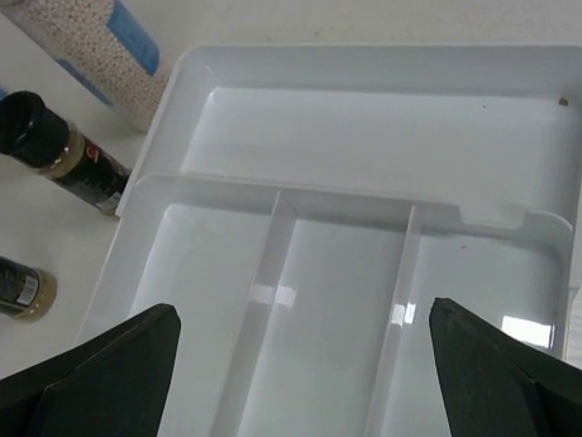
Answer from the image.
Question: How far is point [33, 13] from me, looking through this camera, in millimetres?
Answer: 298

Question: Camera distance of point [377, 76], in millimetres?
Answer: 329

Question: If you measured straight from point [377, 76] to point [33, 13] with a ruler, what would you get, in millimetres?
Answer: 208

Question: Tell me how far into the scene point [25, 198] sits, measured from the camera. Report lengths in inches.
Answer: 16.7

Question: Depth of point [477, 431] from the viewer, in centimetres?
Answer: 10.1

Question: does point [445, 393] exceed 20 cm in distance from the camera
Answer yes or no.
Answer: No

